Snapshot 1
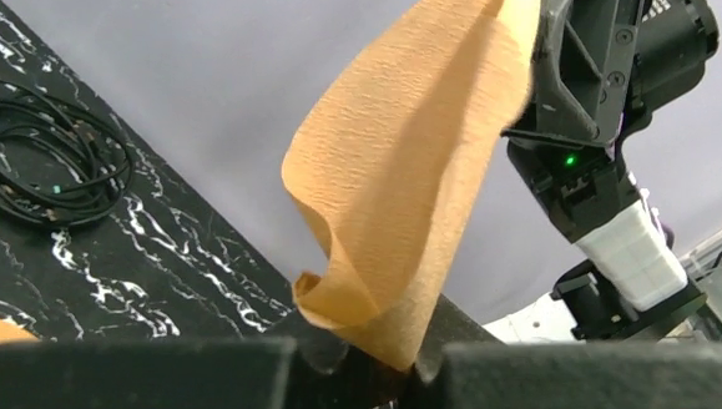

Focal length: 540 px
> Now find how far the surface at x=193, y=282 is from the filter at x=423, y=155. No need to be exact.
24 inches.
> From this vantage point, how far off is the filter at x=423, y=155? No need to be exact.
3 inches.
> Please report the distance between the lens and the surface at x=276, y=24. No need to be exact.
28 inches.
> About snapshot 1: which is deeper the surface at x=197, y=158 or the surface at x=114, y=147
The surface at x=197, y=158.
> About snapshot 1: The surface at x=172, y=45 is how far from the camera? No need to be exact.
29 inches.
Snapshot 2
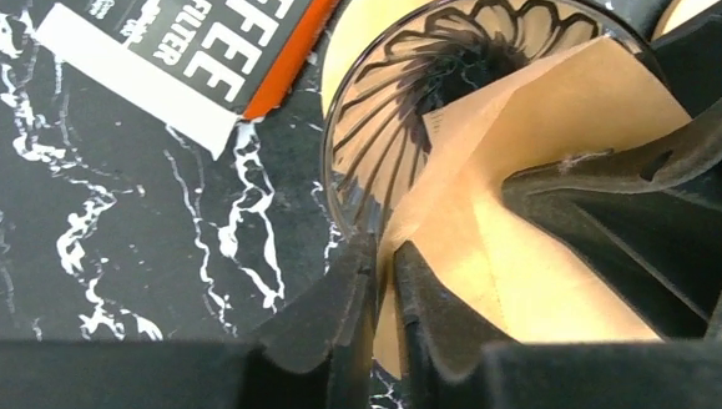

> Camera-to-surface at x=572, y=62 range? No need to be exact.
5 inches.
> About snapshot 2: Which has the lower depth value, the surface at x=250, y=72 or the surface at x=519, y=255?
The surface at x=519, y=255.
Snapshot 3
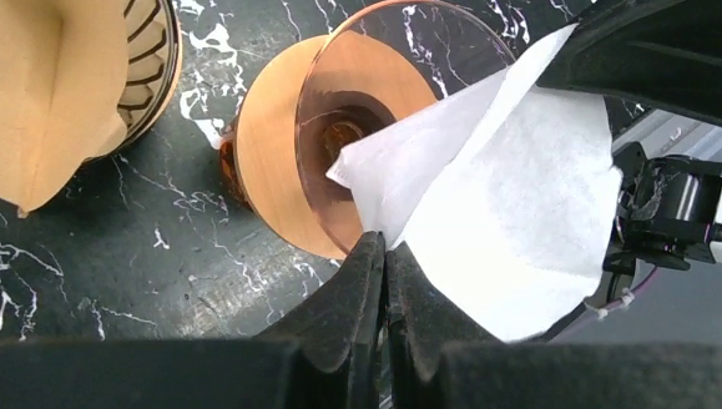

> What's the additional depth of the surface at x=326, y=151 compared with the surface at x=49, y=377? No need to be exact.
10 inches.
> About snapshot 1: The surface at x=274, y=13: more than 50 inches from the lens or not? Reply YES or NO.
NO.
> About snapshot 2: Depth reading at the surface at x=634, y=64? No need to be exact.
5 inches.
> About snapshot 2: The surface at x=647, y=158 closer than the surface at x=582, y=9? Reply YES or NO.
YES.
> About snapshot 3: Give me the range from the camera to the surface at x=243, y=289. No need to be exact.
16 inches.
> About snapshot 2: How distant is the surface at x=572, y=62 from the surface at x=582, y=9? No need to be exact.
1 inch.
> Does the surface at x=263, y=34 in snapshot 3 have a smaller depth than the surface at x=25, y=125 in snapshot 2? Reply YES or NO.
NO.
